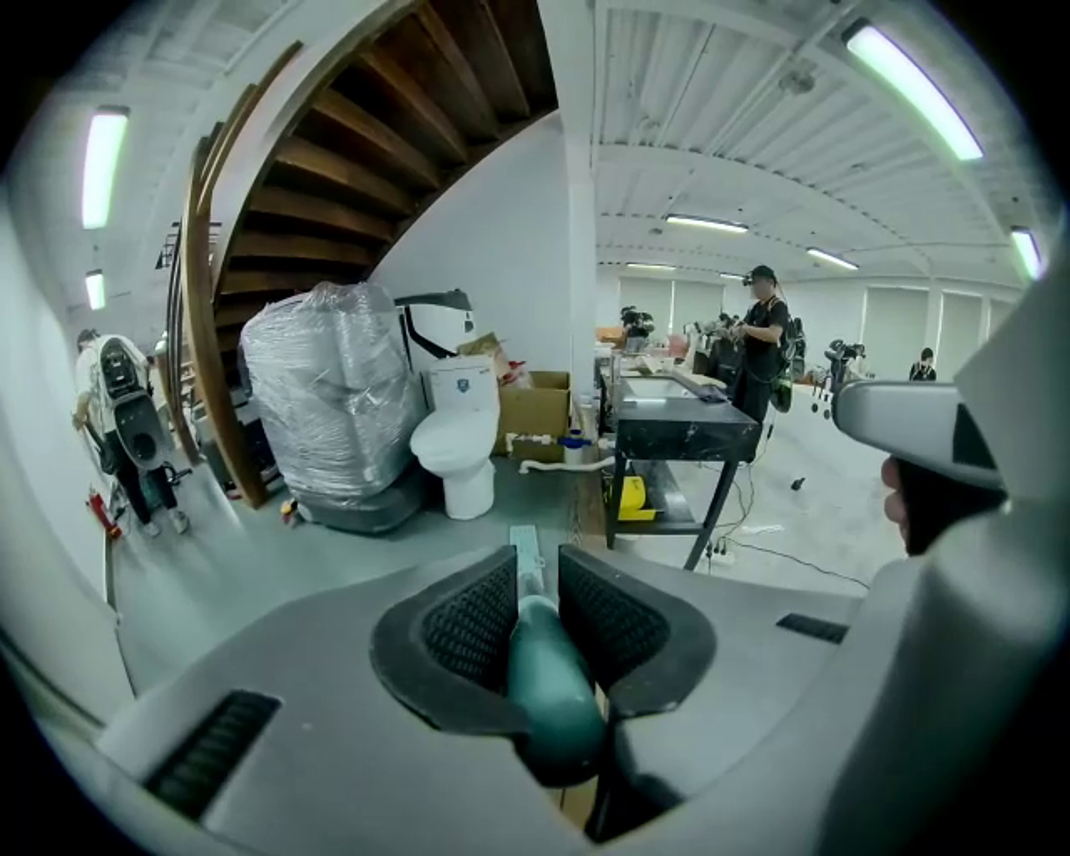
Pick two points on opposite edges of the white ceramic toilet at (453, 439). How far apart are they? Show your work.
Actual size: about 85.9 cm
Edges: (448, 515), (459, 358)
Size in pixels = sqrt((459 - 448)^2 + (515 - 358)^2) = 157 px
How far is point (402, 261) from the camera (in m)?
1.853
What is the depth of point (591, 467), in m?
1.606
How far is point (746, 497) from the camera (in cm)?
167.3
